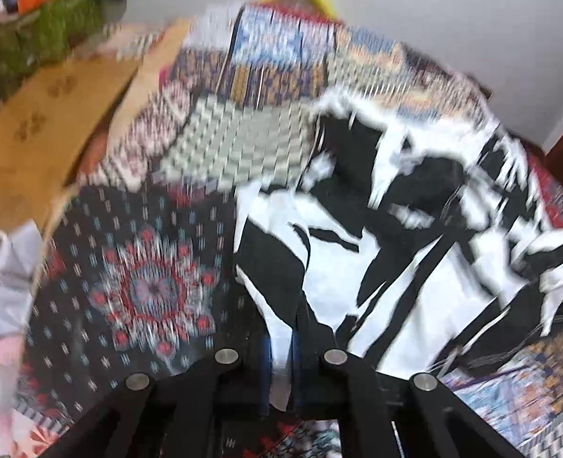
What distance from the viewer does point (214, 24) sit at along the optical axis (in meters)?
0.480

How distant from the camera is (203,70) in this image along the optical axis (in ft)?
1.389

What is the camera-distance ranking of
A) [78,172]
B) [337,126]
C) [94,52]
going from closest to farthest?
[337,126] → [78,172] → [94,52]

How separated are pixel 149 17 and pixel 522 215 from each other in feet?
5.397

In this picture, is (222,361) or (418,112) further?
(418,112)

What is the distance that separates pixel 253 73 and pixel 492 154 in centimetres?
41.0

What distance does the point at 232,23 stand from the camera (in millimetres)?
481

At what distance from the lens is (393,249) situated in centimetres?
20.1

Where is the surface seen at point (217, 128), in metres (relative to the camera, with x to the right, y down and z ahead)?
(-0.089, -0.139, 0.377)

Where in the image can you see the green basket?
[36,34]

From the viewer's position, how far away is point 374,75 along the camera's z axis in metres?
0.481

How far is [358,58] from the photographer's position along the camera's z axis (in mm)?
531

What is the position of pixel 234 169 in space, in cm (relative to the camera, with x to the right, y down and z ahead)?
(-5.3, -6.8, 32.0)

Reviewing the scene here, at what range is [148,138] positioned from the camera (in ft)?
1.070

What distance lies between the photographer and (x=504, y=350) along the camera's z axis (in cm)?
14.7

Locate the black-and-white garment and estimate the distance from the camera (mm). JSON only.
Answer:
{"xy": [398, 254], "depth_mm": 196}

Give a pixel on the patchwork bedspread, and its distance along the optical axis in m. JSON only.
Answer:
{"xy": [149, 282], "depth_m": 0.205}

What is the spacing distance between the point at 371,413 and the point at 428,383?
0.022 metres

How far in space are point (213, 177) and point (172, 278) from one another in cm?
12.8

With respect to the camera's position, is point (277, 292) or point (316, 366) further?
point (277, 292)
